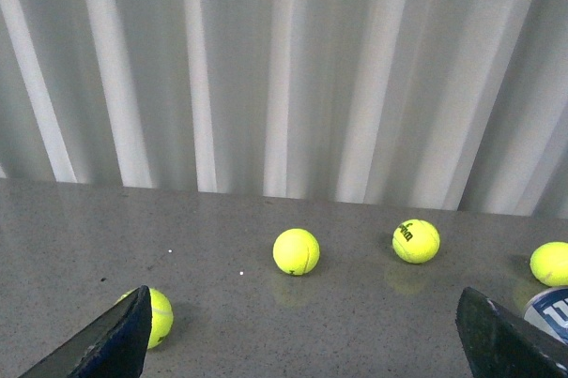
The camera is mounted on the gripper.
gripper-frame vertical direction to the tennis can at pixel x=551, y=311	Down.
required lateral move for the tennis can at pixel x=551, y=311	Right.
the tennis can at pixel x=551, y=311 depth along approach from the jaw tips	0.207 m.
